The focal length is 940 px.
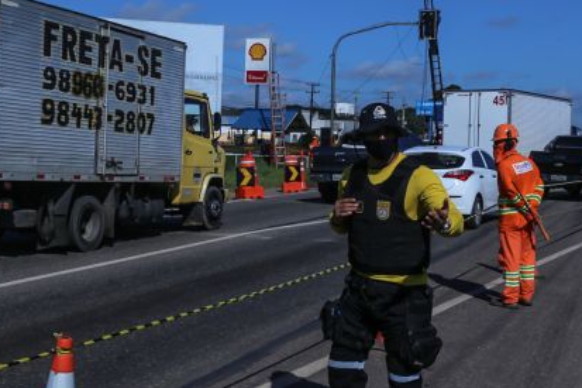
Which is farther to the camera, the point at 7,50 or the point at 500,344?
the point at 7,50

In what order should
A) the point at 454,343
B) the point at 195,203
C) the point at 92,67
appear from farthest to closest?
the point at 195,203 > the point at 92,67 > the point at 454,343

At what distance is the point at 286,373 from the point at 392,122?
9.01ft

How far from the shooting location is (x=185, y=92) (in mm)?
16551

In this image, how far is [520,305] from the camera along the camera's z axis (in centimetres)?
1026

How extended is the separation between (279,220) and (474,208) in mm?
3937

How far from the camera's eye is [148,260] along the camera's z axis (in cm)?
1282

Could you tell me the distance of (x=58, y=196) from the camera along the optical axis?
13008 millimetres

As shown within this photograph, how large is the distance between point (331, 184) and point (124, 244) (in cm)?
1133

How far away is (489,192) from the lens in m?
20.2

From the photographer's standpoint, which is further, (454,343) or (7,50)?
(7,50)

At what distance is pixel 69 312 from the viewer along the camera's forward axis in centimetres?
881

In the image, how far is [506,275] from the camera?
10.1 meters

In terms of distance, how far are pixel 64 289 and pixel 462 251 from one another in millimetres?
7145

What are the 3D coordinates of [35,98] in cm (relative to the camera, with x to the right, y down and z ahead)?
(-337, -127, 1223)

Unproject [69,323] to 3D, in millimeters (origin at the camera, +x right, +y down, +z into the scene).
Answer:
(-1968, 1156, 8292)

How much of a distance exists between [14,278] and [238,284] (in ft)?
8.50

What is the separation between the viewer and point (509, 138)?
10.3 m

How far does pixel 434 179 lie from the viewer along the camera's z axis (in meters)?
4.73

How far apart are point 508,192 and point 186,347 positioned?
14.6 ft

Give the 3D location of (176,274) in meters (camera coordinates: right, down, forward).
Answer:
(-1.41, 0.99, 11.59)

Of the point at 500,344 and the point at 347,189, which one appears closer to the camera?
the point at 347,189

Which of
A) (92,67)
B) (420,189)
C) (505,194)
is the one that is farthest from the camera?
(92,67)
